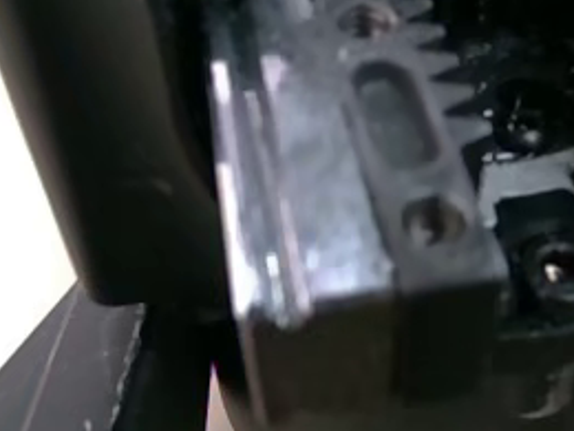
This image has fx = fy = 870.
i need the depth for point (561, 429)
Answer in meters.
roughly 0.075 m
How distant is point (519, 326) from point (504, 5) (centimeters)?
roughly 2.5 cm
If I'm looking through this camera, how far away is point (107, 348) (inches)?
roughly 2.6 in
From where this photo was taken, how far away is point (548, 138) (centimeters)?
roughly 6.4 cm
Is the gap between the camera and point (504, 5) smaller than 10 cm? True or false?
true
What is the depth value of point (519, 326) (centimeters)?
roughly 5.5 cm
